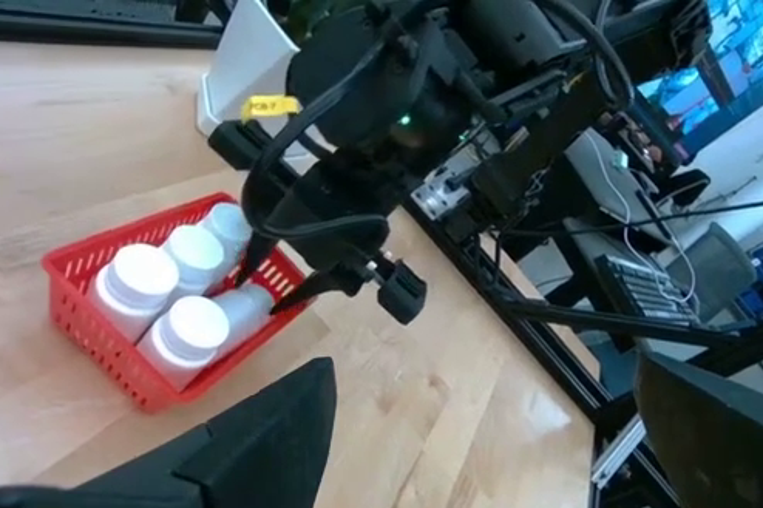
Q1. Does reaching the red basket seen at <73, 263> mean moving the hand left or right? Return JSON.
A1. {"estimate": "left"}

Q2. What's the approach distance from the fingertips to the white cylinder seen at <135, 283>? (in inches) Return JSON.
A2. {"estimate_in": 6.8}

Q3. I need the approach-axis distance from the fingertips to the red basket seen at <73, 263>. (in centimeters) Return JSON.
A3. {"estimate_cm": 18.0}

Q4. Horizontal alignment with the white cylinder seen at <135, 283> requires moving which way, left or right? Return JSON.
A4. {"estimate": "left"}

